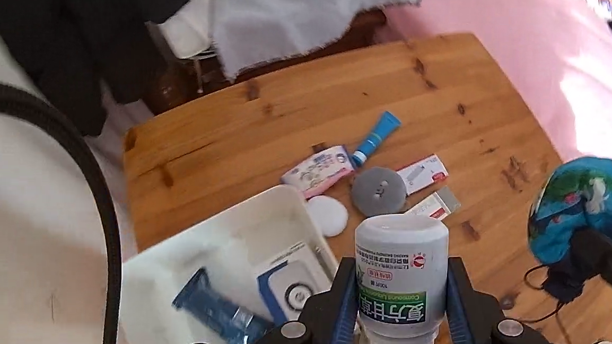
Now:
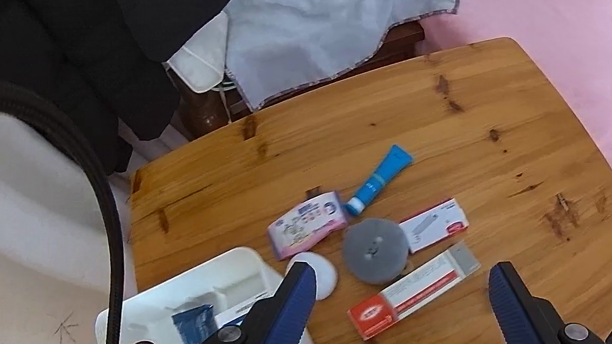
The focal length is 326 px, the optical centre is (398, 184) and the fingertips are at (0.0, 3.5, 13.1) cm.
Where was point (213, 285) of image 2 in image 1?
[230, 233]
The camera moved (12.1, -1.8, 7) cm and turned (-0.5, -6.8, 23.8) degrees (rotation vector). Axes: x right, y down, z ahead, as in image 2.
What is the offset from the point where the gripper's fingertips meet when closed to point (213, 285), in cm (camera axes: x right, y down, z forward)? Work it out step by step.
In image 1: (230, 233)
Lens distortion: too large to triangulate
Depth ~ 28.2 cm
Right of the camera ~ -18.9 cm
Down from the camera ~ 10.3 cm
Offset = (right, down, depth) - fingertips = (-18.9, 10.3, 28.2) - (0.0, 3.5, 13.1) = (-18.9, 6.8, 15.1) cm
If I closed now, would that point be between the fingertips? no
